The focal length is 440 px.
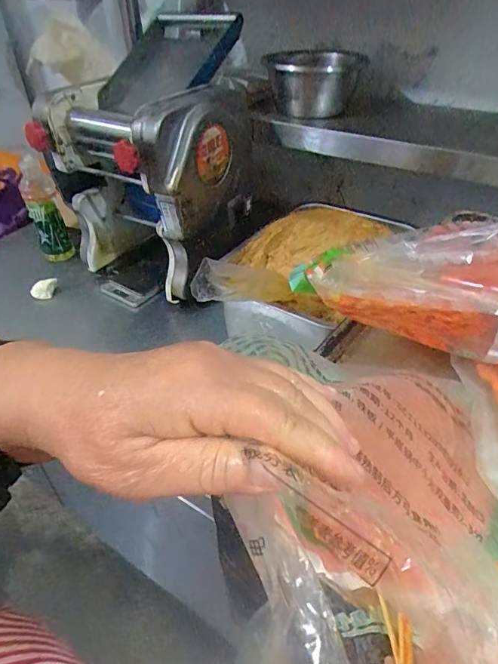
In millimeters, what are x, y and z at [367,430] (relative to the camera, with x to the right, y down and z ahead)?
(69, 57, 255)

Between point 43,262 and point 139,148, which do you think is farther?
point 43,262

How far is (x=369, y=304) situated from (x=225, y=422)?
24.8cm

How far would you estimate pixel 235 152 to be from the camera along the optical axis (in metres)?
0.778

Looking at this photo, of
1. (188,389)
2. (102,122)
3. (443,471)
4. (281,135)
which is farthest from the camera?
(281,135)

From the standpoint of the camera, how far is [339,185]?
101.1cm

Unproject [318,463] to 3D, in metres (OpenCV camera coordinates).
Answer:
(0.027, 0.051, 0.170)

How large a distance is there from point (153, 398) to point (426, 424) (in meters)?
0.217

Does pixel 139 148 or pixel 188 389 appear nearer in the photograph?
pixel 188 389

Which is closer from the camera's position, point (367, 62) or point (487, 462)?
point (487, 462)

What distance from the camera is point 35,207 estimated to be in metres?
0.926

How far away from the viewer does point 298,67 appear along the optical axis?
793 mm

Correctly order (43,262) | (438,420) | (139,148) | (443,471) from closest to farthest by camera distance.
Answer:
1. (443,471)
2. (438,420)
3. (139,148)
4. (43,262)

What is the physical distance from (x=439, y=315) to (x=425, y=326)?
0.080 ft

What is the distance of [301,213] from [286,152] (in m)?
0.147

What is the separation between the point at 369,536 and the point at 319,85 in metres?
0.816

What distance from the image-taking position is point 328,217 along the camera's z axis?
0.809 m

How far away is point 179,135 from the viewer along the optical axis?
667 mm

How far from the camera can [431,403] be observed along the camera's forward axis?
332mm

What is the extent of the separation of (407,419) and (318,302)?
383 millimetres

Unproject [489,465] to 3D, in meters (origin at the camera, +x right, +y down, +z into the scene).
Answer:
(0.179, 0.099, 0.326)

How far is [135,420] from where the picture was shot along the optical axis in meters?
0.163

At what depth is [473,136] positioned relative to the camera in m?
0.752
